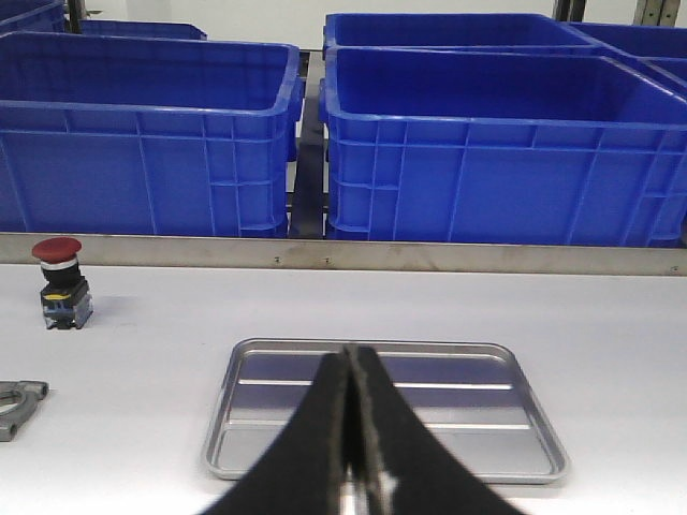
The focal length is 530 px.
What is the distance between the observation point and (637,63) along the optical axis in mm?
754

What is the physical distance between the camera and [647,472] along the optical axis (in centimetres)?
35.2

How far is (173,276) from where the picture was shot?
57.8 centimetres

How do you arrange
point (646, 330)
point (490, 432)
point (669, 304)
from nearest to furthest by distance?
1. point (490, 432)
2. point (646, 330)
3. point (669, 304)

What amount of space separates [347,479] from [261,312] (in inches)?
17.39

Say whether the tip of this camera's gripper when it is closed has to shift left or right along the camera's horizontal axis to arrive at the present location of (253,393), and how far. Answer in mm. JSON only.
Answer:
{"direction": "left", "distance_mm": 69}

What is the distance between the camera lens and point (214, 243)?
1.942ft

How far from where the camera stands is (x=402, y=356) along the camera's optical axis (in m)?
0.454

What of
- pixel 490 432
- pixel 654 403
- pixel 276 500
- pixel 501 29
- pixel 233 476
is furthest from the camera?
pixel 501 29

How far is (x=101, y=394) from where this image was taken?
0.402 m

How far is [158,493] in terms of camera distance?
0.322 metres

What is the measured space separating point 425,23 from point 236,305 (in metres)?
0.786

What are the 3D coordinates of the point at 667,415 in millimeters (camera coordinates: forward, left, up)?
(405, -248, -129)

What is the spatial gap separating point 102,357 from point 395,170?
331 mm

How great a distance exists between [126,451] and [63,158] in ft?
1.082

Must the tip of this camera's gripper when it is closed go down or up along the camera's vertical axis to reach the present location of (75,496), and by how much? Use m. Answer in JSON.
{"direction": "down", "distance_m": 0.118}

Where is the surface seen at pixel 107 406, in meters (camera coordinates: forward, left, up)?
(0.390, 0.170, -0.118)

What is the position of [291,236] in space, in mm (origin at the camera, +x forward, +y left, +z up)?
(601, 55, 10)

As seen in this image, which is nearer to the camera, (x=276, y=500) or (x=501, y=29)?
(x=276, y=500)

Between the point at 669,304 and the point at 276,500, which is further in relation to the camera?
the point at 669,304

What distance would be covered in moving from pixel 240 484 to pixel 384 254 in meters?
0.539

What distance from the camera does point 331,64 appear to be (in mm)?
703

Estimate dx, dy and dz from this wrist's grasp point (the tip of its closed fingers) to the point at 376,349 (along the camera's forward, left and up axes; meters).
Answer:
(0.343, -0.028, -0.058)

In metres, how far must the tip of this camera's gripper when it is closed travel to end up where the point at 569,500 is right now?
0.283

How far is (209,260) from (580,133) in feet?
1.362

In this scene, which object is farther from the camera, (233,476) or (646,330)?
(646,330)

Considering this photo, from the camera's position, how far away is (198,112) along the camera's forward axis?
519mm
